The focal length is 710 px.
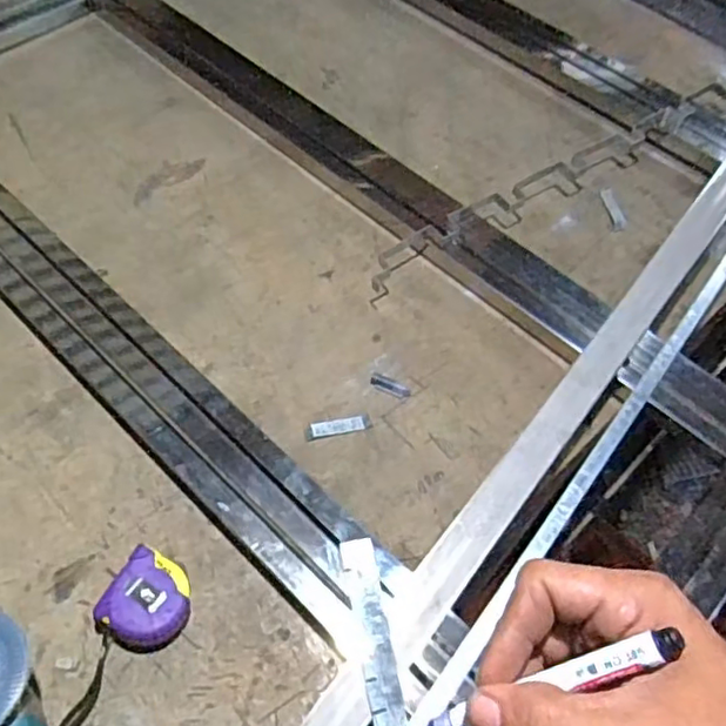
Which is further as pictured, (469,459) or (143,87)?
(143,87)

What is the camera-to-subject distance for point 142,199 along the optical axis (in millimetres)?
885

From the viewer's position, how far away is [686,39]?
1.079 meters

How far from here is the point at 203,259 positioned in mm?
840

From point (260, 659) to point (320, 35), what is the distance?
889mm

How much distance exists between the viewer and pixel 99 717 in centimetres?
58.3

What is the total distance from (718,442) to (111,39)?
0.976 metres

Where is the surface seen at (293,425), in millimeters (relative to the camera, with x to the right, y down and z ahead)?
(-72, 65, 731)

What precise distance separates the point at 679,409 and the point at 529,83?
558 millimetres

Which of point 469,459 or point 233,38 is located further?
point 233,38

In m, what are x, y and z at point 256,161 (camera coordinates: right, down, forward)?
(-0.140, -0.265, 0.935)

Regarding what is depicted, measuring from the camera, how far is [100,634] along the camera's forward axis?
610mm

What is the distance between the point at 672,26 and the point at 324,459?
881 mm

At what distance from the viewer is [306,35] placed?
1.079m

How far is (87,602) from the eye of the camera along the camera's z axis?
0.630 meters

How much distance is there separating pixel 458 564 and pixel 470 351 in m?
0.258

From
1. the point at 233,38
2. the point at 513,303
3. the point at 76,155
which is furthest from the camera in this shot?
the point at 233,38

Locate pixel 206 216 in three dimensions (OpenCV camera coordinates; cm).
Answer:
(-19.3, -18.0, 87.5)

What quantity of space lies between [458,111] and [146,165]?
1.423 feet

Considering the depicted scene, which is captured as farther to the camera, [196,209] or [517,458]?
[196,209]

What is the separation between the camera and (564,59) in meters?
1.038

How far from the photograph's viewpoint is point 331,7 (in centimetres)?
112.8

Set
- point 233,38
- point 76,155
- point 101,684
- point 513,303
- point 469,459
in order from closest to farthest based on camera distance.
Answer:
1. point 101,684
2. point 469,459
3. point 513,303
4. point 76,155
5. point 233,38
